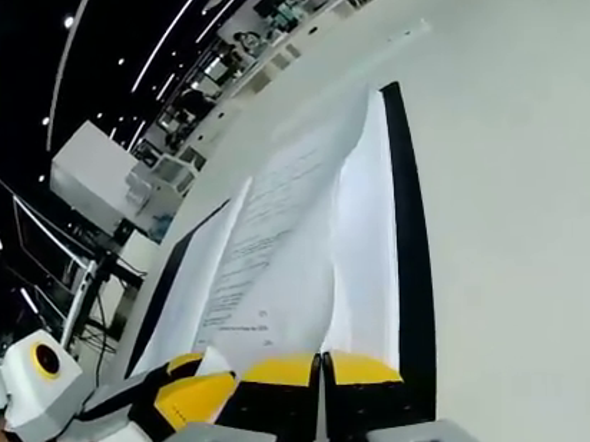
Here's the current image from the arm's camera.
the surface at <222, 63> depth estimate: 527 cm.
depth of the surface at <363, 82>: 33 cm.
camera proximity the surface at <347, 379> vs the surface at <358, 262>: The surface at <347, 379>.
